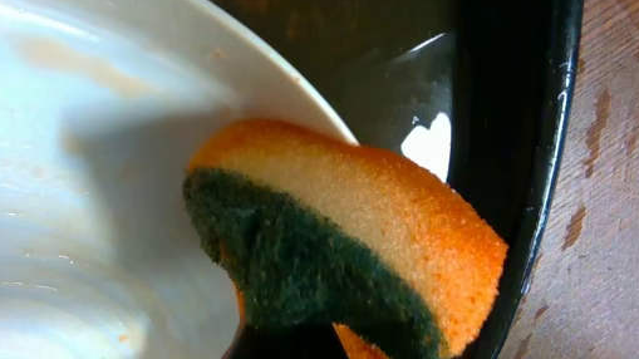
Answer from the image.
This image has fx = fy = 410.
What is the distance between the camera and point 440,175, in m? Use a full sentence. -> Looking through the camera, point 440,175 is about 0.11 m away.
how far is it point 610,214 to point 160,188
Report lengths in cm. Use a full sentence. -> The direct distance between point 610,214 and point 160,188 works out to 16 cm.
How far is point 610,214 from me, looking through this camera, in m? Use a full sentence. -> From where the picture was taken, point 610,214 is about 0.15 m away.
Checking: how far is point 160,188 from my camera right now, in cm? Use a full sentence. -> The camera sees point 160,188 at a depth of 8 cm.
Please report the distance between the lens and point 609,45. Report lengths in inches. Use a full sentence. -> Point 609,45 lies at roughly 5 in from the camera.
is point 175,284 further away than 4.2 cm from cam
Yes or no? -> yes
